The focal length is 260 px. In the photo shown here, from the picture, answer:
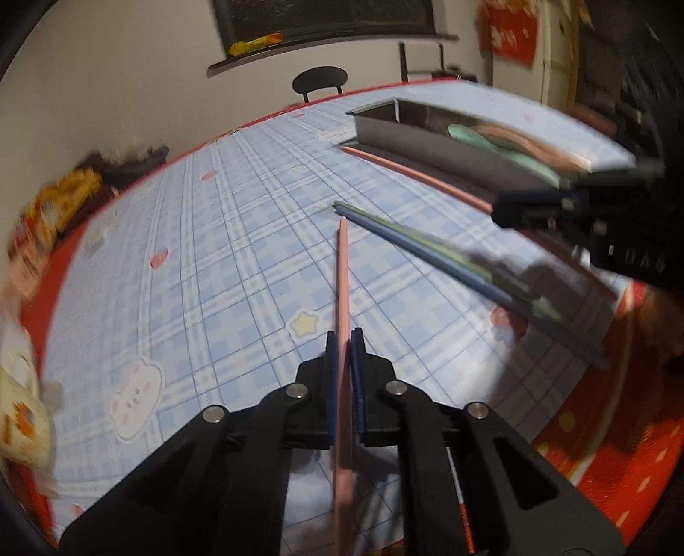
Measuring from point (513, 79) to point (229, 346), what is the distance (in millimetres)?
2165

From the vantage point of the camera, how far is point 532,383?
10.2 cm

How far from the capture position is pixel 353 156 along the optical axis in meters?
0.278

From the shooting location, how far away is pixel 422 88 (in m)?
0.507

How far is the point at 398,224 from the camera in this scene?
19.1cm

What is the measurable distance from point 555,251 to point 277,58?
134.1 cm

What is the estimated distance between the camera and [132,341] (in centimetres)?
15.6

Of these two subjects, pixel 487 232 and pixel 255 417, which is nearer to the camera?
pixel 255 417

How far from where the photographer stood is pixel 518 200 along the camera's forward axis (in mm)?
117

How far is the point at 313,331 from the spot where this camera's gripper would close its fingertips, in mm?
22

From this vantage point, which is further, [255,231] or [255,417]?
[255,231]

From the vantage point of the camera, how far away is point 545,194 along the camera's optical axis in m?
0.105

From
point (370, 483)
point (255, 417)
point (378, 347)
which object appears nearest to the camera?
point (255, 417)

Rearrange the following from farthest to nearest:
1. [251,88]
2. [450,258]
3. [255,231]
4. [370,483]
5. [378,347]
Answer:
[251,88], [255,231], [450,258], [378,347], [370,483]

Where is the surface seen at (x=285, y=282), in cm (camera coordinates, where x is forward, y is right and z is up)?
(17.2, -3.7, -0.5)

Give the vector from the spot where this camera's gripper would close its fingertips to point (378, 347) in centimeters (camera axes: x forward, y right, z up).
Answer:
(0.3, 1.9, -0.4)

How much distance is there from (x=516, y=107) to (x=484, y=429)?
63.7cm

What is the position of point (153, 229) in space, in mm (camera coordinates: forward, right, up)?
(258, -229, 55)

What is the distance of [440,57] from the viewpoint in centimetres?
121.8

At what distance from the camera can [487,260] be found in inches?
6.20

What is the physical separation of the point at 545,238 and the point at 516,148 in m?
0.109

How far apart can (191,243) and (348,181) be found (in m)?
0.162

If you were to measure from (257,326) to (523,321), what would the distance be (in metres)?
0.159

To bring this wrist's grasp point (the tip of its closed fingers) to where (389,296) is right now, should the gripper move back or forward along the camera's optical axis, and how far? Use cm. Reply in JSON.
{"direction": "forward", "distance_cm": 2.2}

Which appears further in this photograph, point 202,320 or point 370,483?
point 202,320

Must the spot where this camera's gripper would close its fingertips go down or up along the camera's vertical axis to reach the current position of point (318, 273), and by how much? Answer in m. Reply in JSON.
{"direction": "up", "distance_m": 0.036}

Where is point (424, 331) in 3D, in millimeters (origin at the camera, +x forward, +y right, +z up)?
(134, 44, -31)
